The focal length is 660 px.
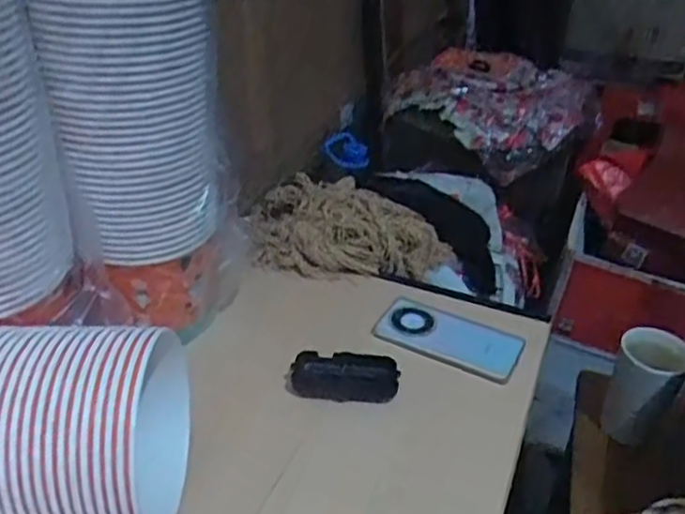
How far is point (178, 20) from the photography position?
528mm

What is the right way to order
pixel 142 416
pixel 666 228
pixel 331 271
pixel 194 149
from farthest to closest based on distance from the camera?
pixel 666 228, pixel 331 271, pixel 194 149, pixel 142 416

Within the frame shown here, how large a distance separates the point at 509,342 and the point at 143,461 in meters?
0.438

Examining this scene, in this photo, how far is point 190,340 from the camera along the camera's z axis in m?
0.734

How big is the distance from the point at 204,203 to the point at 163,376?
0.604 ft

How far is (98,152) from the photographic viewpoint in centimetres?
58.5

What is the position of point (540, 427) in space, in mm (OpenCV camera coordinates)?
(411, 353, 1365)

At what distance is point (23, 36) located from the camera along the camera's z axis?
52.3 cm

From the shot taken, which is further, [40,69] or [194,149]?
[194,149]

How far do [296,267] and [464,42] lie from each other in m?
1.507

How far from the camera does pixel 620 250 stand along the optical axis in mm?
1504

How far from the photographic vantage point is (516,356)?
29.99 inches

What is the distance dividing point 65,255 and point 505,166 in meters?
1.210

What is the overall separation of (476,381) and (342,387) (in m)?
0.158

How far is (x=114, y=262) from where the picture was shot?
62.5cm

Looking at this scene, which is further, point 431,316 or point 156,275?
point 431,316

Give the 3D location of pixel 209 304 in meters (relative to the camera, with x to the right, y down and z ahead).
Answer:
(-0.153, 0.055, 0.759)

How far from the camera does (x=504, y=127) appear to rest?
1.552 meters

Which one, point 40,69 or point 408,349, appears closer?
point 40,69

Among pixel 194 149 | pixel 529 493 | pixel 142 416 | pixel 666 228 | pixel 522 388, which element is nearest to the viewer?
pixel 142 416

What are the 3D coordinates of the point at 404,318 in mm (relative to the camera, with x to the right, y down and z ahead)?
(75, 74, 790)

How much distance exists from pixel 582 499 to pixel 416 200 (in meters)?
0.629

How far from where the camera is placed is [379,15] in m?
1.516
